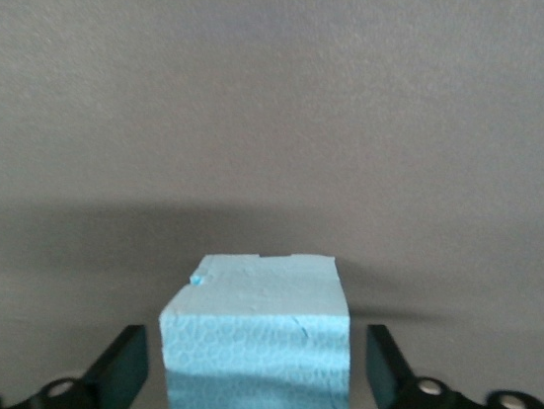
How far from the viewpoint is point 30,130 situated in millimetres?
172

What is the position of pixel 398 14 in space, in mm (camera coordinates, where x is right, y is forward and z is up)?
(53, 159, 80)

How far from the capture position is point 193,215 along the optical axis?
0.18m

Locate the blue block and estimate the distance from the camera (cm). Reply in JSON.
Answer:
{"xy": [255, 331], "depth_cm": 11.4}

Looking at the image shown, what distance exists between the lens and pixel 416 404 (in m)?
0.10

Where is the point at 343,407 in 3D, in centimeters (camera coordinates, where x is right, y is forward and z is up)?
(2.2, 11.7, -6.3)

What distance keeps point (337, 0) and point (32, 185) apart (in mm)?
159

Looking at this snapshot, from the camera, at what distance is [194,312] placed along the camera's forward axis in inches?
4.60

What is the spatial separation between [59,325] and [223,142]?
0.12 metres

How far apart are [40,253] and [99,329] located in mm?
46

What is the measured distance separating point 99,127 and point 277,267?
10.1 cm

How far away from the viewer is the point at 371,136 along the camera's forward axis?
0.17m

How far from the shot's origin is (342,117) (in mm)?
166

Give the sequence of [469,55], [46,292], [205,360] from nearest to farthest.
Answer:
[205,360] → [469,55] → [46,292]

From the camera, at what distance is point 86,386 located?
0.12m

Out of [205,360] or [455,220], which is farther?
[455,220]

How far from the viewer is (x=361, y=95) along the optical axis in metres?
0.17

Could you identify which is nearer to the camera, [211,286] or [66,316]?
[211,286]
